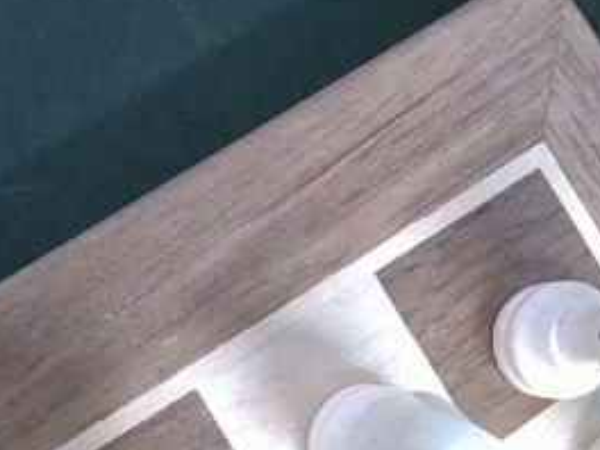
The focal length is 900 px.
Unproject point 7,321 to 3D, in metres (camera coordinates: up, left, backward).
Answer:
(-0.013, 0.039, -0.116)

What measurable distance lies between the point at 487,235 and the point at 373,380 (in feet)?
0.09

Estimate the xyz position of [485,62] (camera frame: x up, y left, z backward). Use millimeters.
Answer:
(24, -27, -140)

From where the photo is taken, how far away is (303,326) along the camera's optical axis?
12.7 cm

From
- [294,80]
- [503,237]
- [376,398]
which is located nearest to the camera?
[376,398]

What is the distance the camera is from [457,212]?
0.446ft

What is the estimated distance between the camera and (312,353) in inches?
5.01

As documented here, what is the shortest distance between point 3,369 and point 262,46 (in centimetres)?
7.3

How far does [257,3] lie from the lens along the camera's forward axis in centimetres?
15.8

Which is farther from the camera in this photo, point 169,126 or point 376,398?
point 169,126

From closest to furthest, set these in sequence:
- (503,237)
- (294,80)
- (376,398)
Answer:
(376,398) → (503,237) → (294,80)

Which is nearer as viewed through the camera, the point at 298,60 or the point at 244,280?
the point at 244,280

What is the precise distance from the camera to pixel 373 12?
164 mm

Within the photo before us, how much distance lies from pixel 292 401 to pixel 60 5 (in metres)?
0.08

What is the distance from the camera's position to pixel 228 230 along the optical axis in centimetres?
12.6

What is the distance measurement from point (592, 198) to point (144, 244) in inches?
2.68

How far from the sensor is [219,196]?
126mm

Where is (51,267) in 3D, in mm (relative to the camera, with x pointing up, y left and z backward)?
(-6, 34, -119)

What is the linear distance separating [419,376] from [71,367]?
49 mm

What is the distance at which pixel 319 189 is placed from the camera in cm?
13.1

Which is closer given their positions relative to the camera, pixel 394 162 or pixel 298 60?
pixel 394 162

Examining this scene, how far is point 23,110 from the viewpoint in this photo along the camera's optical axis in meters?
0.14
